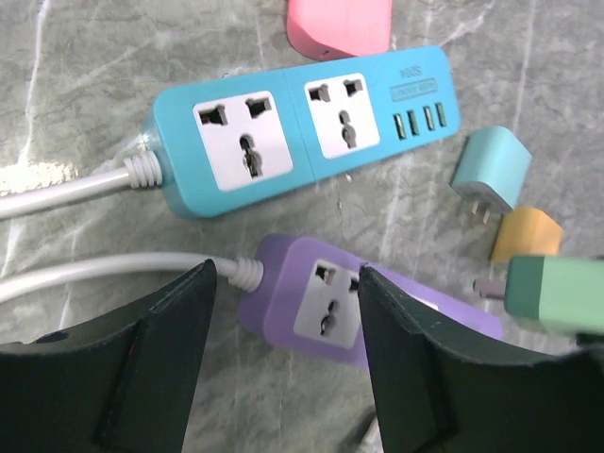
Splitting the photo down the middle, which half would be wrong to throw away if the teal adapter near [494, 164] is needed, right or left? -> right
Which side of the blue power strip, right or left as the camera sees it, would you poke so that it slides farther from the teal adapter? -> right
